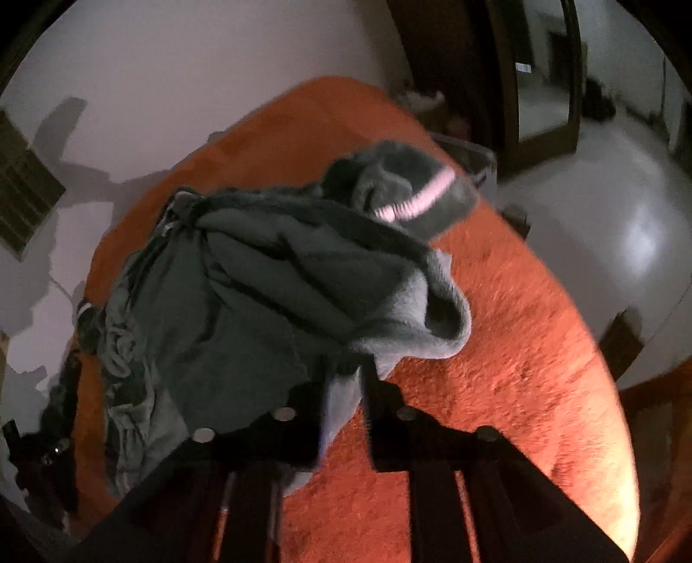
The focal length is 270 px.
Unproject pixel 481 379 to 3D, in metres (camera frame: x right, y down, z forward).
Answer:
(0.103, 0.068, 0.176)

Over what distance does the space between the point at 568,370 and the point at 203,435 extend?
244 millimetres

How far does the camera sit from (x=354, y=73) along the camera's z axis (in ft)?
3.101

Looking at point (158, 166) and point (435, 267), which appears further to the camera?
point (158, 166)

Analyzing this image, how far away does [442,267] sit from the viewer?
186 mm

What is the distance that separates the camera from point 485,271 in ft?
0.731

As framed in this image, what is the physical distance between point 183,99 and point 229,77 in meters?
0.224

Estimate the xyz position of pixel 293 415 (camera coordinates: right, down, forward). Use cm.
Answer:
(-1.6, 3.9, 7.5)

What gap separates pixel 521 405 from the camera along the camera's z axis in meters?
0.158

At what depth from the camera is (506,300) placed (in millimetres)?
203

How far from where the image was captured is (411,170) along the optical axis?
26.4 cm

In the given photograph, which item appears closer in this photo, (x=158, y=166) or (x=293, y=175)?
(x=293, y=175)

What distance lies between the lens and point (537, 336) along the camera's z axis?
0.178 m

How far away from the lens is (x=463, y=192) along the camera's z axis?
0.835 ft

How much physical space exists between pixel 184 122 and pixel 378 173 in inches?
45.35

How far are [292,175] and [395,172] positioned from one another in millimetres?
188

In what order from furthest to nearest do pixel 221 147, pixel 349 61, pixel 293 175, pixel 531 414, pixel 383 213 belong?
pixel 349 61 > pixel 221 147 > pixel 293 175 > pixel 383 213 > pixel 531 414

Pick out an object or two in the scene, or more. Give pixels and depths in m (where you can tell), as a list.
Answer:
- pink-striped cuff (415, 204): 0.249 m
- orange blanket (498, 347): 0.185 m
- mirror (545, 87)
- jacket (260, 295)
